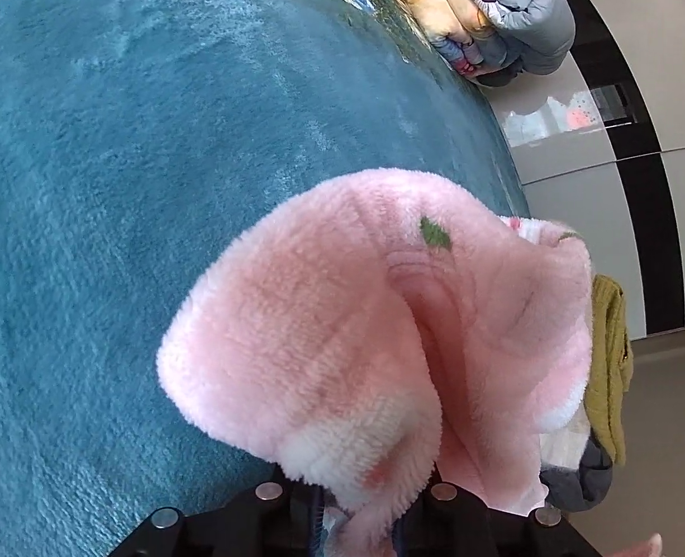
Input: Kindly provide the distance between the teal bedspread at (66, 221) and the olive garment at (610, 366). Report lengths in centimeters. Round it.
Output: 54 centimetres
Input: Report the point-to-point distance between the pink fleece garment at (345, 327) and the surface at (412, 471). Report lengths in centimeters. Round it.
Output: 4 centimetres
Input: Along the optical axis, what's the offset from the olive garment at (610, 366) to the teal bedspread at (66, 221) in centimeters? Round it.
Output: -28 centimetres
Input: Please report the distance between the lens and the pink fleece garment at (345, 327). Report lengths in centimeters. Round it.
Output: 8 centimetres
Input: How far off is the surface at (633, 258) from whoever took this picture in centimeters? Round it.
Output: 141 centimetres
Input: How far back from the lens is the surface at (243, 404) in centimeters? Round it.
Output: 7 centimetres
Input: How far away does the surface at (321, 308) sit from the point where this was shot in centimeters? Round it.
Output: 8 centimetres
